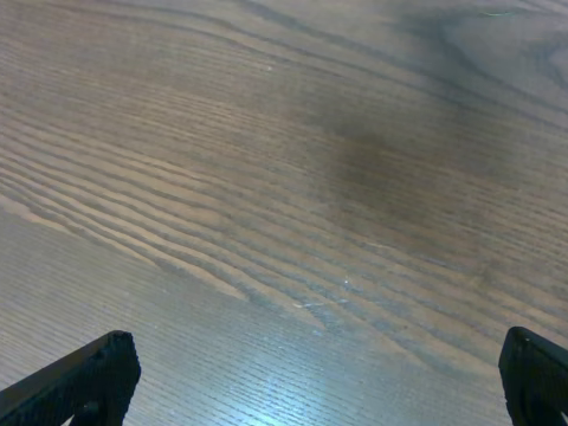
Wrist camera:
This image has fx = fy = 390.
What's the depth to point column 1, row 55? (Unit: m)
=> approximately 0.372 m
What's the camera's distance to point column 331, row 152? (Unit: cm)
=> approximately 29.7 cm
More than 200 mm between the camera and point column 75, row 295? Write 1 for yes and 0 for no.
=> 1
